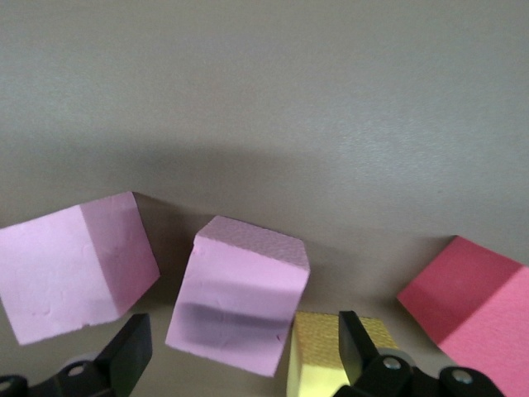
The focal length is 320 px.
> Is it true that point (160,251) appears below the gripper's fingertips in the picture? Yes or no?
No
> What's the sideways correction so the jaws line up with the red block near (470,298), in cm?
Right by 11.8 centimetres
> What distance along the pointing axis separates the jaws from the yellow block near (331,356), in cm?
~1.0 centimetres
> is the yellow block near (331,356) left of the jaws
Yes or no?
No
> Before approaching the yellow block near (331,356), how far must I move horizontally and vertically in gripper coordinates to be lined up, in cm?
Right by 4.7 centimetres and down by 2.9 centimetres
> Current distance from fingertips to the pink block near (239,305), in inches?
~0.3 inches
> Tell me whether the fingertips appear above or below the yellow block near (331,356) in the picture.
Above
